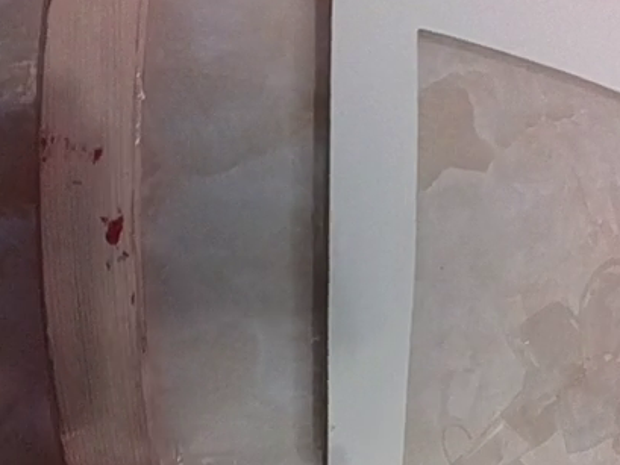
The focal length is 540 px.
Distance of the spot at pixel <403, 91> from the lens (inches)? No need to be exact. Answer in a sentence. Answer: Along the camera's viewing axis, the spot at pixel <403, 91> is 5 inches out.
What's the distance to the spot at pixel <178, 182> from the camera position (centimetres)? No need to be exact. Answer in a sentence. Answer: From the lens, the spot at pixel <178, 182> is about 11 centimetres away.
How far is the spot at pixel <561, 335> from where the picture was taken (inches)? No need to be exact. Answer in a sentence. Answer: From the lens, the spot at pixel <561, 335> is about 7 inches away.
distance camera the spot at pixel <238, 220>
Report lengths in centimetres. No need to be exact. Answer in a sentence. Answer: In this image, the depth of the spot at pixel <238, 220> is roughly 11 centimetres.
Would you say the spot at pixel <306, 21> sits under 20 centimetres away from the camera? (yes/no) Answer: yes
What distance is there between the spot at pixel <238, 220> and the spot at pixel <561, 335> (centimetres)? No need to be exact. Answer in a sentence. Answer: In the real scene, the spot at pixel <238, 220> and the spot at pixel <561, 335> are separated by 13 centimetres, point to point.
